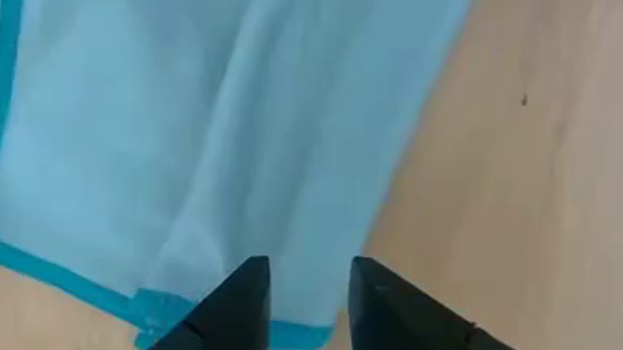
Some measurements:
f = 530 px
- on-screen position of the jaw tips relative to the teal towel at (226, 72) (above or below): below
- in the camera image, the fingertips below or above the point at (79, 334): above
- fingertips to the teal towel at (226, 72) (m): 0.069
